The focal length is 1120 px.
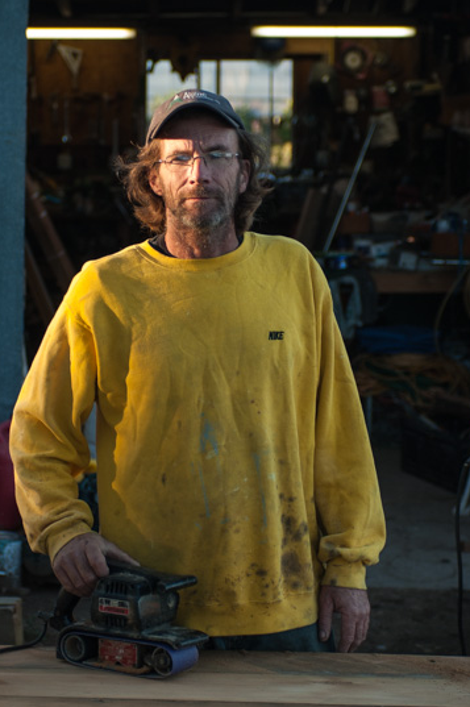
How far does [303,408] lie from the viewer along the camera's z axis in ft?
8.40

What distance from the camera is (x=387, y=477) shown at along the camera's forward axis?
25.5 feet

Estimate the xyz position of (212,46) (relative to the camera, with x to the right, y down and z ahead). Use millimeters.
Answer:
(-263, -3594, 13071)

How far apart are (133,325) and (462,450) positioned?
5197 millimetres

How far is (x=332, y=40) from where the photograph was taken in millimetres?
13382

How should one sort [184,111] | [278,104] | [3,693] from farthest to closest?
[278,104]
[184,111]
[3,693]

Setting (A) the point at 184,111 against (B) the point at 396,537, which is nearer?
(A) the point at 184,111

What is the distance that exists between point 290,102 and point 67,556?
12.3 meters

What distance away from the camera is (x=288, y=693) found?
7.15 ft

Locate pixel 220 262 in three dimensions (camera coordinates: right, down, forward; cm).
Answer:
(-3, -20, 250)

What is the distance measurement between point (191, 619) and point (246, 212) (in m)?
0.97

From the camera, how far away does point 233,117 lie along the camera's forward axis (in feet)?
8.29

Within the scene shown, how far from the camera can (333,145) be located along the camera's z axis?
1280cm

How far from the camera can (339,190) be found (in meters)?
10.9

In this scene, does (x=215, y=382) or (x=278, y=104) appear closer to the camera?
(x=215, y=382)

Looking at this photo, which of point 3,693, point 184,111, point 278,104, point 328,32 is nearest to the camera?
point 3,693

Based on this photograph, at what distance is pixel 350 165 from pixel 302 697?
1073 centimetres

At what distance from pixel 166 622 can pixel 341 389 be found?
2.27 ft

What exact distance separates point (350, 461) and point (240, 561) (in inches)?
14.3

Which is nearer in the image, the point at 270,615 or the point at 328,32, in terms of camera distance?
the point at 270,615

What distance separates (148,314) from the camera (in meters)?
2.44

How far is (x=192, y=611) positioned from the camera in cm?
242

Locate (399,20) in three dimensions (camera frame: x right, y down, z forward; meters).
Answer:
(1.72, -3.48, 11.74)
